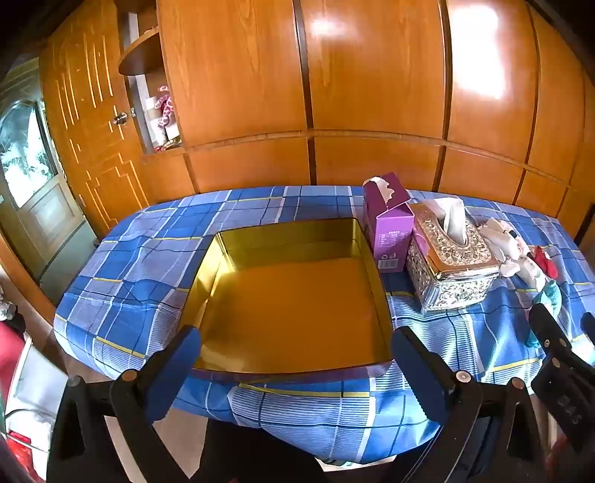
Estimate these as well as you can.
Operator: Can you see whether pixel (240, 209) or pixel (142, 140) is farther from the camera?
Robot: Between pixel (240, 209) and pixel (142, 140), the object deeper in the scene is pixel (142, 140).
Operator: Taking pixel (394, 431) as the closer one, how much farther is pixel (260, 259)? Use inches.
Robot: Seen from the camera, pixel (260, 259) lies further off than pixel (394, 431) by about 9.0 inches.
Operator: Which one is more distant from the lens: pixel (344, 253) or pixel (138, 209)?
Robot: Comparing pixel (344, 253) with pixel (138, 209), the object at greater depth is pixel (138, 209).
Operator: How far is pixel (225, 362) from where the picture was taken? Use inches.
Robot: The z-distance from the camera to pixel (225, 362) is 11.3 inches.
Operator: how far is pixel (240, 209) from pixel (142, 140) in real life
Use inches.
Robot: Between pixel (142, 140) and pixel (240, 209), the distance is 37.0 inches.
